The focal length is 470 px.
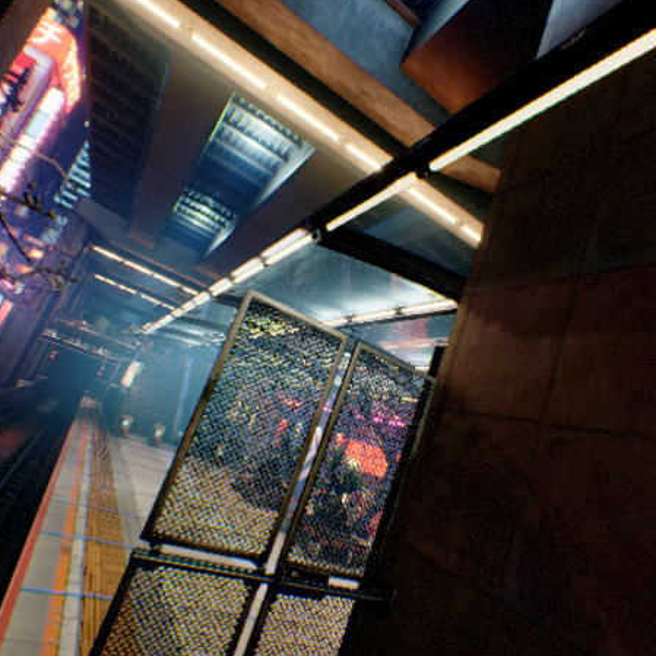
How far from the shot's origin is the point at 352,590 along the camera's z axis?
180 inches

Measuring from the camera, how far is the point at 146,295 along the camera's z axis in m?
55.2

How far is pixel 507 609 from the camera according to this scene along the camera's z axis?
354cm

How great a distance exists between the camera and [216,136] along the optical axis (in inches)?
906

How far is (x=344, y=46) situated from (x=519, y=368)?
1098cm

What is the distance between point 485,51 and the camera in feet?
37.5

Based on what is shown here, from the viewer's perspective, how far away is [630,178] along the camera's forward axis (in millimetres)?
4265

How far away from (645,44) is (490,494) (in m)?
3.57

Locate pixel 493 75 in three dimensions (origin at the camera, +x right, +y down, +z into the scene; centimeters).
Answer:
(433, -653, 1195)

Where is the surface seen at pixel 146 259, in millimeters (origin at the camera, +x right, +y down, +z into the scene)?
(-14920, -5680, 41316)

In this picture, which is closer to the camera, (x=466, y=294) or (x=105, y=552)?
(x=466, y=294)

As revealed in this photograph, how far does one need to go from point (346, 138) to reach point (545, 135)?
373 inches

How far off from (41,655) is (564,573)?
6809 mm

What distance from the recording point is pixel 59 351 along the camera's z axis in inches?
2752

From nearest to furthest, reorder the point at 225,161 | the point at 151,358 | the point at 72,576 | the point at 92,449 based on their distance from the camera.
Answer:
the point at 72,576 → the point at 92,449 → the point at 225,161 → the point at 151,358

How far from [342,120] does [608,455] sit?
12.6 meters

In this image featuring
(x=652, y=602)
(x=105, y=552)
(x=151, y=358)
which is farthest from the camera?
(x=151, y=358)

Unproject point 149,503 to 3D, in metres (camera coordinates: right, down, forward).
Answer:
(-5.80, 5.84, 16.01)

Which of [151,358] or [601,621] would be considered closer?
[601,621]

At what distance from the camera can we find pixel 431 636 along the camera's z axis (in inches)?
160

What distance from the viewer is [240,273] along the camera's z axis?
10424 millimetres

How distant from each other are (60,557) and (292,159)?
17.4m

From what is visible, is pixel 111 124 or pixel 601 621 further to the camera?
pixel 111 124
